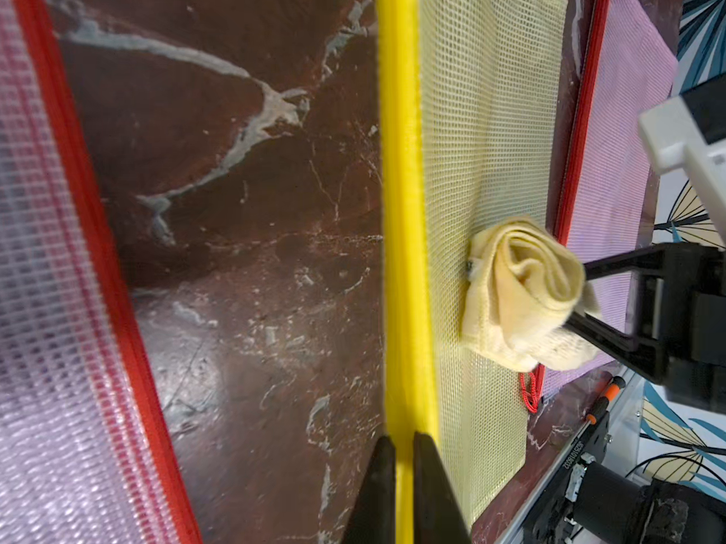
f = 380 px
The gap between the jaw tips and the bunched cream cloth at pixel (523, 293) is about 11.5 cm.
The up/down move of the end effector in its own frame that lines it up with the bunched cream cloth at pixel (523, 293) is 2.1 cm down.
